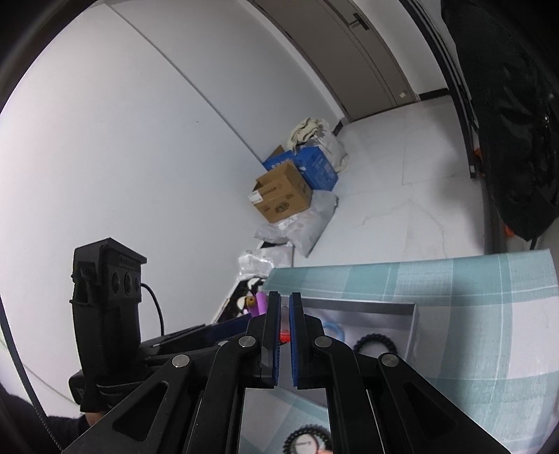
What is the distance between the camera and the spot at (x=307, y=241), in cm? 102 cm
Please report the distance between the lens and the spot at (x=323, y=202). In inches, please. 44 in
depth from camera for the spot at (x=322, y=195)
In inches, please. 45 in
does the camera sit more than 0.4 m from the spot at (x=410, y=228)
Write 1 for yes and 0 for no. 1
